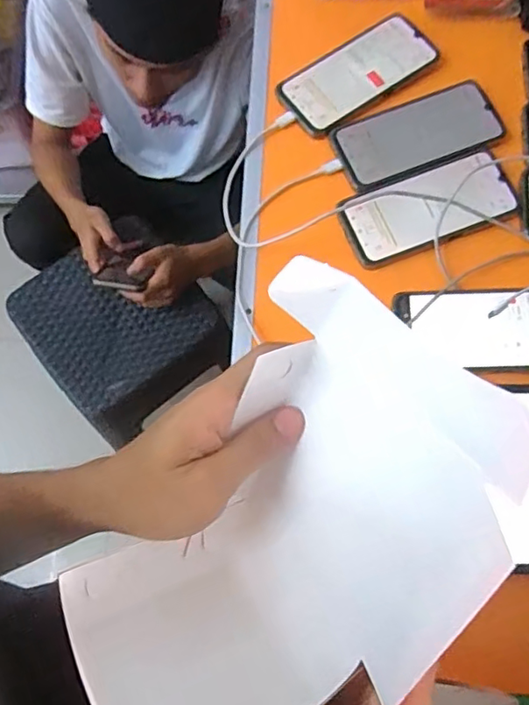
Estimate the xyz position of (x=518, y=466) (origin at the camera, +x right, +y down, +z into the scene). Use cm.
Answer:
(22.1, 10.1, 48.0)

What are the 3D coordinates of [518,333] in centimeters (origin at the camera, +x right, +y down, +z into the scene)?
(23.3, -1.5, 51.6)

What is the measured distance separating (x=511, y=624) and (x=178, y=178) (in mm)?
1044

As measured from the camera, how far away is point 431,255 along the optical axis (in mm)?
558

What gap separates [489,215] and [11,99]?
3.785ft

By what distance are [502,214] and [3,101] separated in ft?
3.846

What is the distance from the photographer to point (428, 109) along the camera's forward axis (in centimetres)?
61.7

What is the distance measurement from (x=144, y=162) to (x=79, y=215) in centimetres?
30.4

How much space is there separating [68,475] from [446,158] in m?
0.481

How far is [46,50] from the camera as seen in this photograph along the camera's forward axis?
99.7 cm

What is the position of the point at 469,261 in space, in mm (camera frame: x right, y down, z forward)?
(199, -85, 553)

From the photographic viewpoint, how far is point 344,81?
2.089ft

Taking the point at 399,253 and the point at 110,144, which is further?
the point at 110,144

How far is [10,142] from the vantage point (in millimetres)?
1485

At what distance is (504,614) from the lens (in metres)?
0.451

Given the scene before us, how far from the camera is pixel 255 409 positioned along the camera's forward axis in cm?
28.4

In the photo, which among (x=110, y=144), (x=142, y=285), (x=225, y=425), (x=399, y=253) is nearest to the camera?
(x=225, y=425)

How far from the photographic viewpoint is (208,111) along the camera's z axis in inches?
41.96

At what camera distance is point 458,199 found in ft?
1.846

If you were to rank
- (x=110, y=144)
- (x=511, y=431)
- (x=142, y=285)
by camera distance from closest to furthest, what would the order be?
1. (x=511, y=431)
2. (x=142, y=285)
3. (x=110, y=144)

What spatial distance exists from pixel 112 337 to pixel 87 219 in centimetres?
19.6

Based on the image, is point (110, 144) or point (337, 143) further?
point (110, 144)

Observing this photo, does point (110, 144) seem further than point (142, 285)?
Yes
